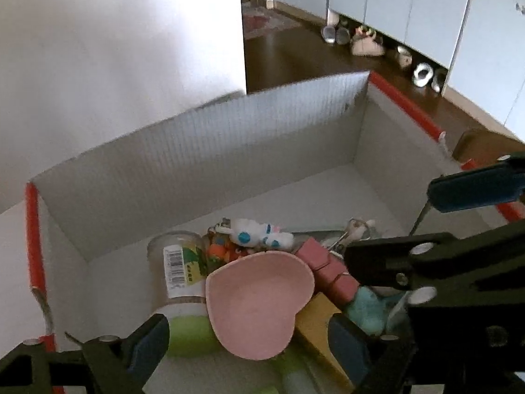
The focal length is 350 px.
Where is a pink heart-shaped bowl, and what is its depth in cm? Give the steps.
Position in the image: (256, 295)
Endpoints: (210, 320), (313, 291)
Span in pixels = √((313 - 210)² + (320 - 291)²) = 107 px
True span ≈ 6.4 cm
Distance = focal length × true span / span in pixels = 350 × 6.4 / 107 = 20.9 cm
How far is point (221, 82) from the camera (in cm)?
108.9
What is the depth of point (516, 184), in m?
0.106
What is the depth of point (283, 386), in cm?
20.8
